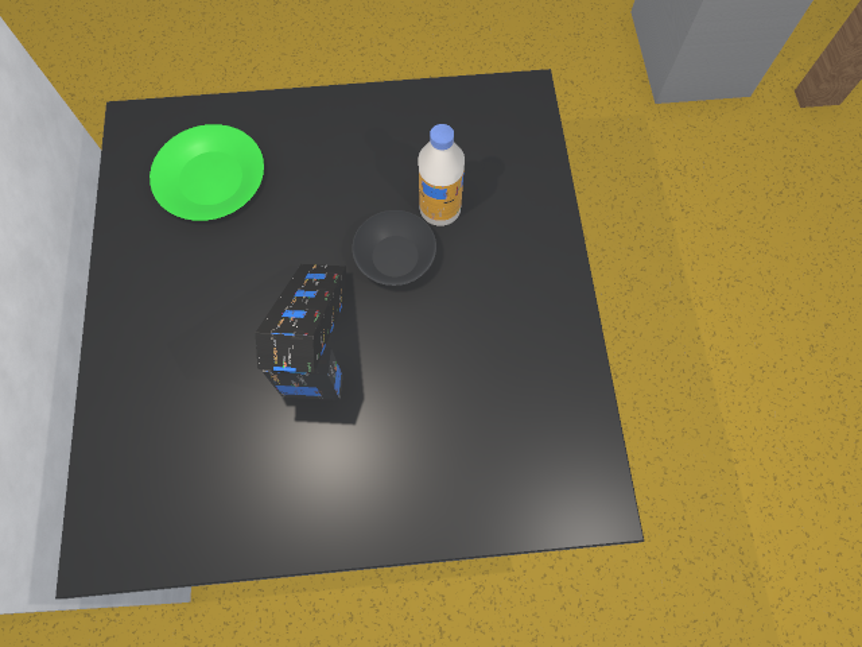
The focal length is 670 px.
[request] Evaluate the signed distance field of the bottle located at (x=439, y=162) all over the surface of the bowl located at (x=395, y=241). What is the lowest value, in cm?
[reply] 1.5
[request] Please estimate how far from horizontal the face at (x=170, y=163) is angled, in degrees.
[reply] 29
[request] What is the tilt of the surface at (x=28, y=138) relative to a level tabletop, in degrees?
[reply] 90
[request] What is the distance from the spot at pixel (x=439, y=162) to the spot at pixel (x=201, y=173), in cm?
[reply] 39.4
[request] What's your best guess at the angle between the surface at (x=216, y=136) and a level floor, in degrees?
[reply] 29
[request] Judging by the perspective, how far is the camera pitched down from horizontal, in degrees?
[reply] 69
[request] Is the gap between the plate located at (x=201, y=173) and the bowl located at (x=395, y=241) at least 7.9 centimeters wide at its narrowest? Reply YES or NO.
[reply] YES
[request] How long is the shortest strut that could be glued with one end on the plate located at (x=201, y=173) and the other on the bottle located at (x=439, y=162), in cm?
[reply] 23.6
